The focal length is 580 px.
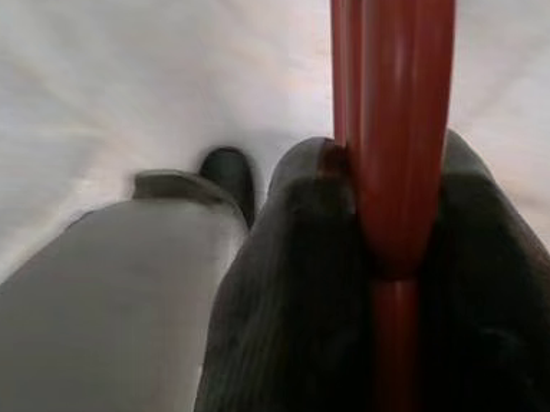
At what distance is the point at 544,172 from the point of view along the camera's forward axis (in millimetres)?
693

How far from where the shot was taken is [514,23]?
2.179ft

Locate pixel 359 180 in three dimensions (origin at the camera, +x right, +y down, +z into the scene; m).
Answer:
(0.009, -0.003, 0.064)

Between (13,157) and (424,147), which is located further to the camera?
(13,157)

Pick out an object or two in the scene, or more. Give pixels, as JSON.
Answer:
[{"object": "red hanger", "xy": [391, 62]}]

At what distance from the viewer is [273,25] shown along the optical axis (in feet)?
2.076

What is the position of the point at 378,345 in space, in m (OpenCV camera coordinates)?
(0.011, 0.015, 0.065)

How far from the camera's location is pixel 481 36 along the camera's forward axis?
26.05 inches

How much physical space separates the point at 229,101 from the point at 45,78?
7.71 inches

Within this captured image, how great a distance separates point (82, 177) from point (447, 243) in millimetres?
618

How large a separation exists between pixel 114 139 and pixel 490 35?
17.45 inches

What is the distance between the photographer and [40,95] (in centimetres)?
62.2

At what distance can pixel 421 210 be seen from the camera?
61mm

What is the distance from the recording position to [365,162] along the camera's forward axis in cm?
6.2

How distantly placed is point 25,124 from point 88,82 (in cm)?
8.1

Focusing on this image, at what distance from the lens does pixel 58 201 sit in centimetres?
63.9
